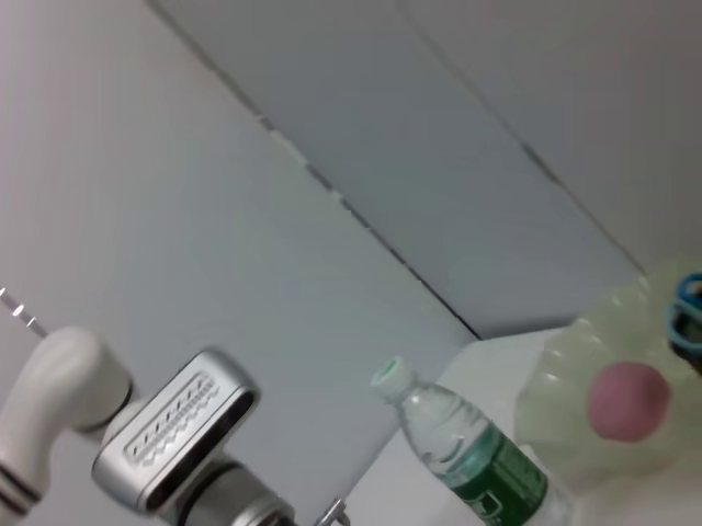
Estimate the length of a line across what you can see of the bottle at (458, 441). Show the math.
Physical size ≈ 5.8 cm
Edges: (430, 471), (484, 415)
Size in pixels = √((484 − 430)² + (471 − 415)²) = 78 px
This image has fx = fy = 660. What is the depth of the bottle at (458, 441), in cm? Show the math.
Depth = focal length × physical size / size in pixels = 660 × 5.8 / 78 = 49.1 cm
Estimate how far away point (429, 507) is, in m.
0.69
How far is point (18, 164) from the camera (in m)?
0.84
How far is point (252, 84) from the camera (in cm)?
88.9
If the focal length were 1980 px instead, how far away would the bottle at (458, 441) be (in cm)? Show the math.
Depth = focal length × physical size / size in pixels = 1980 × 5.8 / 78 = 147.2 cm
